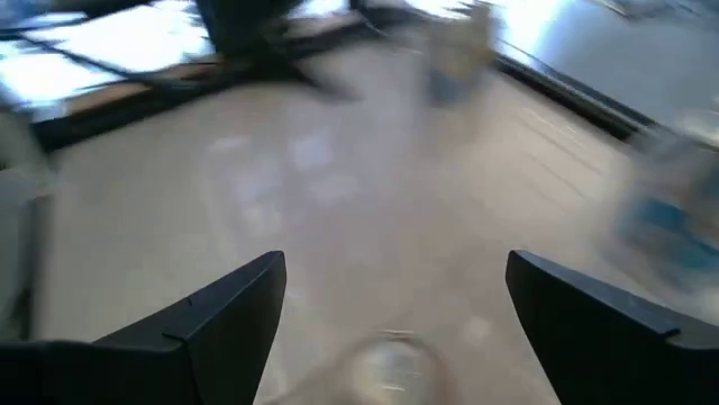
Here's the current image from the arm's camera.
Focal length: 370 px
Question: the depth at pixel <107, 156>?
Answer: about 57.6 centimeters

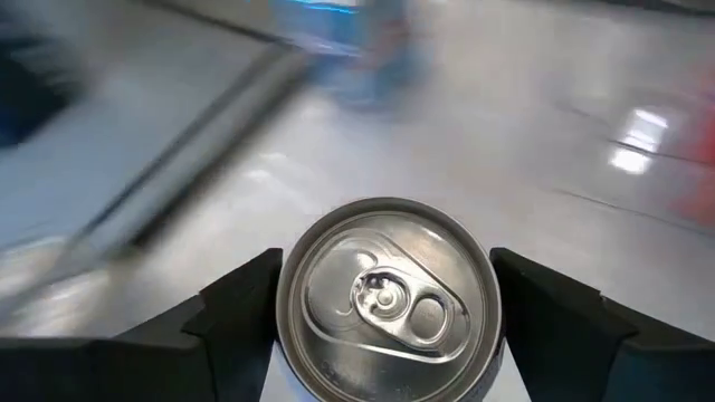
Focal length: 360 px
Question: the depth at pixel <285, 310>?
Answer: about 9.1 centimeters

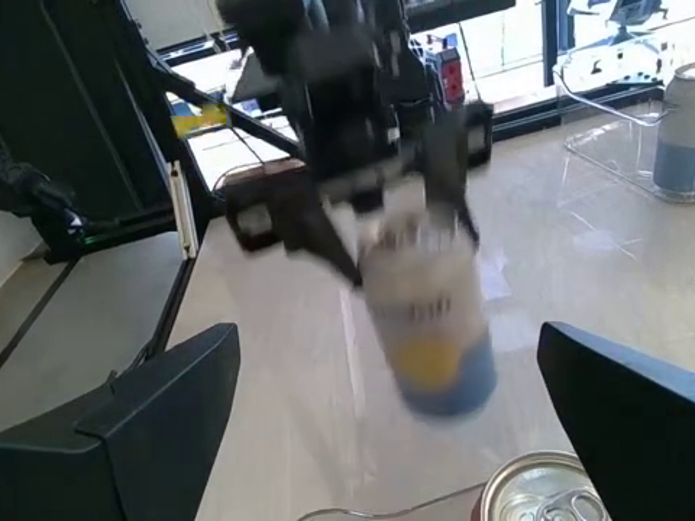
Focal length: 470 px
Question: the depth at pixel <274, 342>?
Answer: about 47.6 centimeters

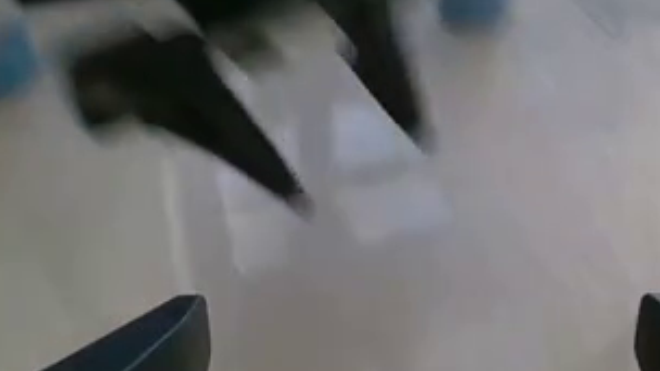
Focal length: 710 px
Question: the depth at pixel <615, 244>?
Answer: about 41.1 centimeters

